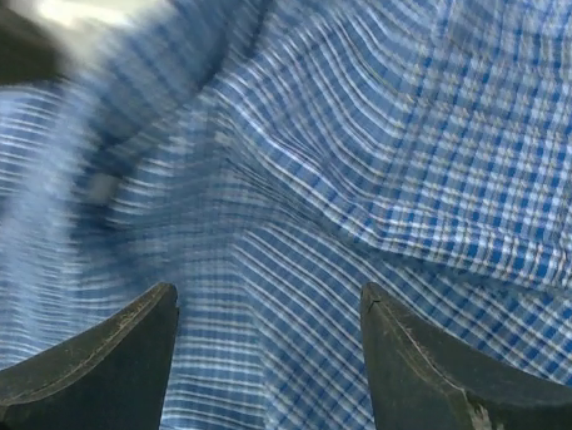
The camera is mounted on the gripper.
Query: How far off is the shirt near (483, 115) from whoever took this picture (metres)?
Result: about 0.184 metres
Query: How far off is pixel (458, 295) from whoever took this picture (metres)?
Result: about 0.180 metres
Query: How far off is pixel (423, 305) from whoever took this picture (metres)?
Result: about 0.186 metres
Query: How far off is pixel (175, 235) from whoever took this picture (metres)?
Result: about 0.233 metres
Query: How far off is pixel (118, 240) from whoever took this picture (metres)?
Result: about 0.239 metres
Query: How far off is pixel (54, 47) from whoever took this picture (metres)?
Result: about 0.140 metres
